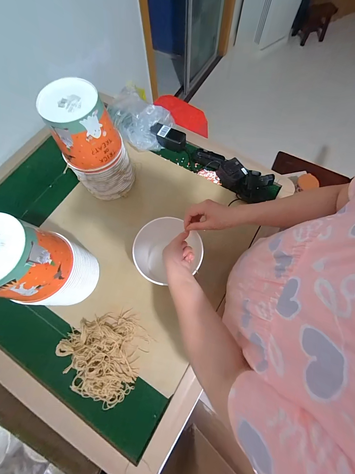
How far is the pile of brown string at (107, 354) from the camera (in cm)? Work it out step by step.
Endpoints: (106, 313), (106, 410)
Actual span ≈ 24.2 cm
Span in the image = 410 - 313 = 97 px
Focal length ≈ 200 px
Depth = focal length × actual span / span in the image = 200 × 24.2 / 97 = 49.9 cm
